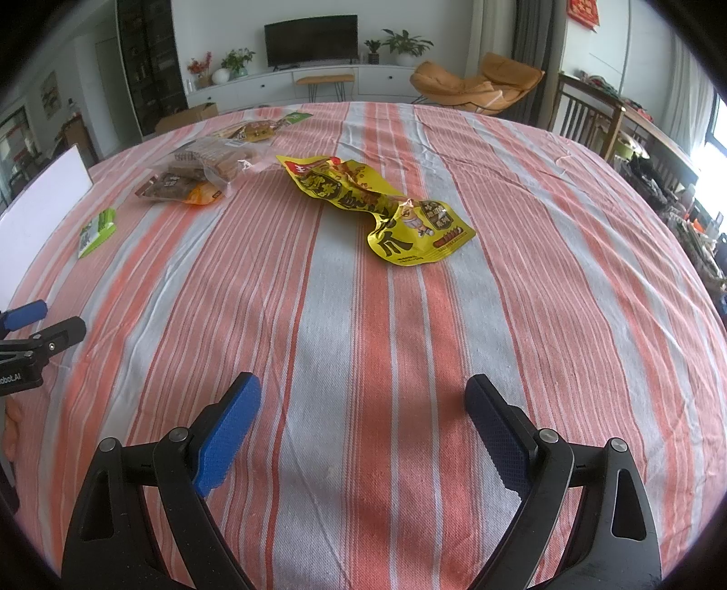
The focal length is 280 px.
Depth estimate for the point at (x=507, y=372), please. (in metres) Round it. It's about 0.11 metres away.
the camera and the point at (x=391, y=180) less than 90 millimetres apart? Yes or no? no
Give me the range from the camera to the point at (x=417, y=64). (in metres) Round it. Close to 1.71 metres.
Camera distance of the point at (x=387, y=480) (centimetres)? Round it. It's 8 centimetres away.
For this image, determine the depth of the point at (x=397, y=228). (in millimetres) Approximately 156 millimetres.
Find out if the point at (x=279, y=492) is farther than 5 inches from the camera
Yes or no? no
